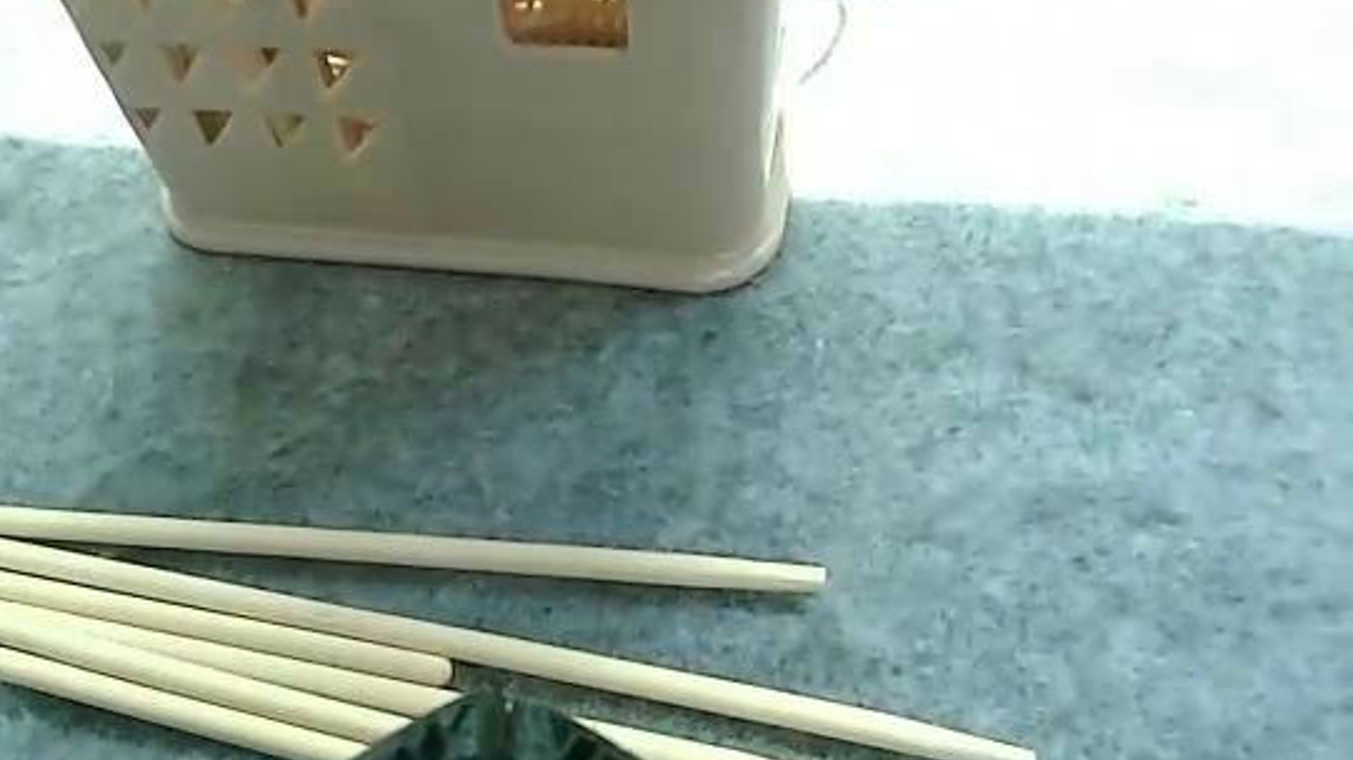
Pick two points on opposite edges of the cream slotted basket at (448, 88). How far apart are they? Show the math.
True size ≈ 13.1 cm
Opposite edges: (118, 98), (776, 98)
Size in pixels = 776 - 118 = 658 px
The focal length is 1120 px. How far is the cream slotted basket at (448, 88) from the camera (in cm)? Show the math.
Distance from the camera = focal length * true size / size in pixels = 1120 * 13.1 / 658 = 22.3 cm
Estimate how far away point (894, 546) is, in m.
0.202
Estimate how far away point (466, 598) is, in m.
0.204
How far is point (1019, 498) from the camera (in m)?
0.205
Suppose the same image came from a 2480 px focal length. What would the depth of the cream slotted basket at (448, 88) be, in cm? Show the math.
Distance from the camera = focal length * true size / size in pixels = 2480 * 13.1 / 658 = 49.4 cm
